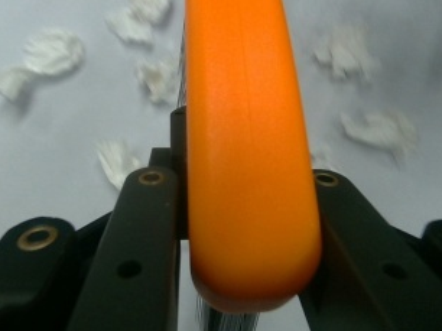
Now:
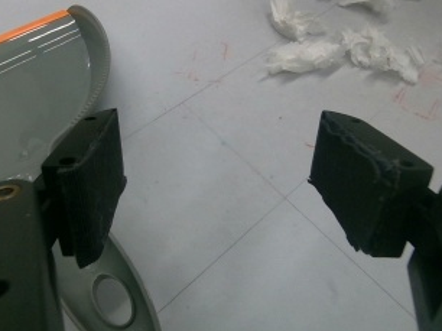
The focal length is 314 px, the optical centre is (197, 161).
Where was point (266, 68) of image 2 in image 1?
hidden
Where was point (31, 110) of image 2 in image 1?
out of view
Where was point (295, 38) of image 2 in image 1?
hidden
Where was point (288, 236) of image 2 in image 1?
out of view
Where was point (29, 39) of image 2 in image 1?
out of view
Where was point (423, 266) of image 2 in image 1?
on the gripper
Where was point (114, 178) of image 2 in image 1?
on the gripper
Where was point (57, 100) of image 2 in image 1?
out of view
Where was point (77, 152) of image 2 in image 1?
on the gripper
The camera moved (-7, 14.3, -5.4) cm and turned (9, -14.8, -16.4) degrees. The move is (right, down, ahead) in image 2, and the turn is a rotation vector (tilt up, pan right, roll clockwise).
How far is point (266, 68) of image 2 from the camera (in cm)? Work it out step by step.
Match in image 1: hidden, so can't triangulate
Estimated depth: about 22.8 cm
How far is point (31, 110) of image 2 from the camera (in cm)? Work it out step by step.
Match in image 1: out of view, so can't triangulate
Estimated depth: about 20.5 cm
